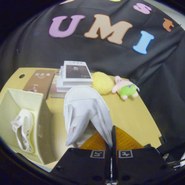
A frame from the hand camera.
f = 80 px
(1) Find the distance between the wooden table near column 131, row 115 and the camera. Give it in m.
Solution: 0.472 meters
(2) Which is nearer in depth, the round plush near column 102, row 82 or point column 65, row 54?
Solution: the round plush near column 102, row 82
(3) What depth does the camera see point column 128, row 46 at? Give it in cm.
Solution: 64.4 centimeters
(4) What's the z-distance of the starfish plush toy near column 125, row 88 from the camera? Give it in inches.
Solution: 21.5 inches
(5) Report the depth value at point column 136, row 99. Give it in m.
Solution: 0.609 meters
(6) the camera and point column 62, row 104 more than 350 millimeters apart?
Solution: yes
